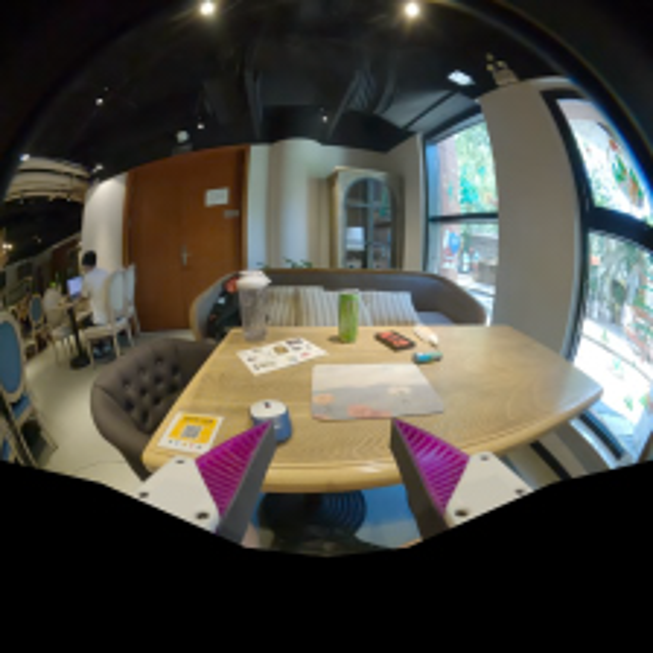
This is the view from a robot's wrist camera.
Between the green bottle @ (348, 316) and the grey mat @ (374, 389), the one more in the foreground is the grey mat.
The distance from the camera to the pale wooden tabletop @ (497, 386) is fifty centimetres.
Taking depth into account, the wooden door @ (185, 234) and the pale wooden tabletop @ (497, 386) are three hundred forty-nine centimetres apart.
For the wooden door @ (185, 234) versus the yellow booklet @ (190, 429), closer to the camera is the yellow booklet.
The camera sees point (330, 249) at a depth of three hundred two centimetres.
